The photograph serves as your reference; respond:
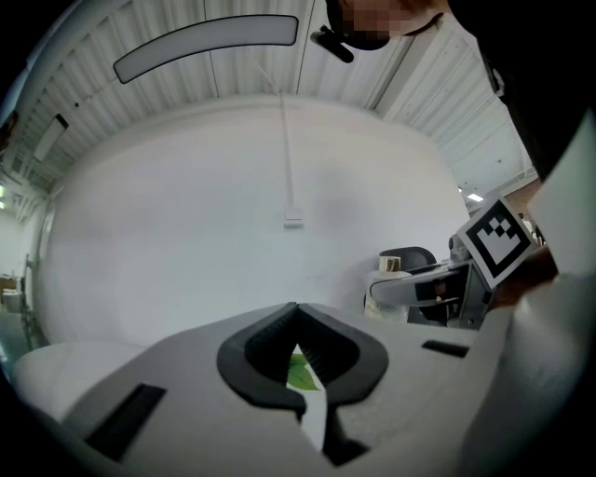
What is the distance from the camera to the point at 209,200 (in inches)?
23.31

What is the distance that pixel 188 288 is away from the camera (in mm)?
479

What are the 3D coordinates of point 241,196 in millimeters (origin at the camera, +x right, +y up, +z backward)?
(-261, 195, -619)

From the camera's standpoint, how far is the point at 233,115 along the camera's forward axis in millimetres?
790

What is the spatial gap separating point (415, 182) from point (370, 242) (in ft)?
2.45

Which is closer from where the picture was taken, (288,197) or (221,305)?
(221,305)

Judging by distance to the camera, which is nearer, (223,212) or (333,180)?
(223,212)

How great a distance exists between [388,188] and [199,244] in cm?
108.2

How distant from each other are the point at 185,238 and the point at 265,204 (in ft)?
1.30

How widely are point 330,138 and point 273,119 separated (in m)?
0.42

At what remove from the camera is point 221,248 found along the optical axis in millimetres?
544

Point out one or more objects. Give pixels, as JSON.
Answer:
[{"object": "held container", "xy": [392, 277]}]

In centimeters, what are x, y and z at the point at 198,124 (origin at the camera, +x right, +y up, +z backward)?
(-72.3, 83.2, -73.4)

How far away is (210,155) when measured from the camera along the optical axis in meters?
0.67

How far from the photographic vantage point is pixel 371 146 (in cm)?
87.2

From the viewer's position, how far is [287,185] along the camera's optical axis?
665 millimetres

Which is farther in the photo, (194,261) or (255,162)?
(255,162)

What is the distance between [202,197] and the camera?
591mm
